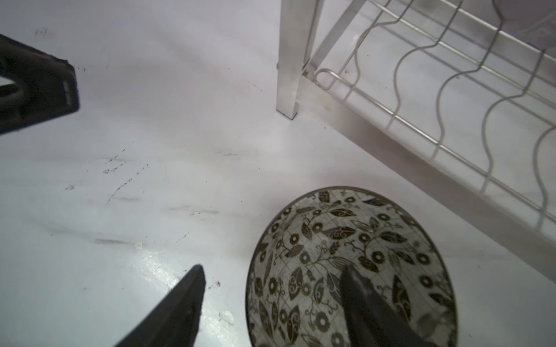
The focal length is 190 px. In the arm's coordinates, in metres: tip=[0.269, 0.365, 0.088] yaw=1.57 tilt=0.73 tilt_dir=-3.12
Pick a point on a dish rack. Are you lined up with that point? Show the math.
Dish rack: at (435, 89)
Going straight down, the gripper lands at: (270, 260)
Gap right in the picture: about 0.166 m
Gap up in the picture: about 0.141 m
Picture right, in the arm's axes = (cos(yaw), sin(yaw)) = (cos(1.57), sin(1.57)) = (0.001, 1.000)
Picture up, in the arm's axes = (-sin(yaw), cos(yaw)) = (-1.000, 0.001)
Move = gap right * picture right + gap up * picture up = 0.166 * (0.001, 1.000) + 0.141 * (-1.000, 0.001) = (-0.141, 0.166) m
Target = tip + move = (0.269, 0.365) + (-0.141, 0.166) = (0.128, 0.531) m
Length of the move = sqrt((-0.141)^2 + 0.166^2) = 0.218 m
Lined up (within 0.02 m)? 0.218 >= 0.02, so no
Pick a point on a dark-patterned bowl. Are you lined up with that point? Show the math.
Dark-patterned bowl: at (342, 225)
Going straight down, the gripper lands at: (270, 260)
Gap right in the picture: about 0.056 m
Gap up in the picture: about 0.019 m
Picture right, in the arm's axes = (cos(yaw), sin(yaw)) = (cos(1.57), sin(1.57)) = (0.001, 1.000)
Picture up, in the arm's axes = (-sin(yaw), cos(yaw)) = (-1.000, 0.001)
Move = gap right * picture right + gap up * picture up = 0.056 * (0.001, 1.000) + 0.019 * (-1.000, 0.001) = (-0.019, 0.056) m
Target = tip + move = (0.269, 0.365) + (-0.019, 0.056) = (0.250, 0.421) m
Length of the move = sqrt((-0.019)^2 + 0.056^2) = 0.059 m
Lined up (within 0.02 m)? 0.059 >= 0.02, so no
